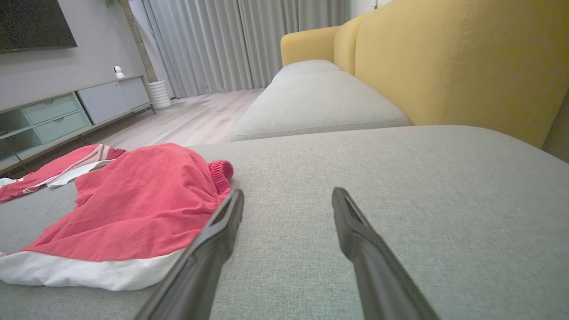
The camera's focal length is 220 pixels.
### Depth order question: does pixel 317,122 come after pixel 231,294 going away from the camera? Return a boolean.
True

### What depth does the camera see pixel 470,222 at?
20.8 cm.

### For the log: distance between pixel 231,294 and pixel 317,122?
53.7 cm.

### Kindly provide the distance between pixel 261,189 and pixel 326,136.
21.4 cm.

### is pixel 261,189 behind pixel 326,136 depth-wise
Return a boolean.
False

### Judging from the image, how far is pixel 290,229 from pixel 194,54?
418.4 cm.

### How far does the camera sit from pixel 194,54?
354.3 cm.

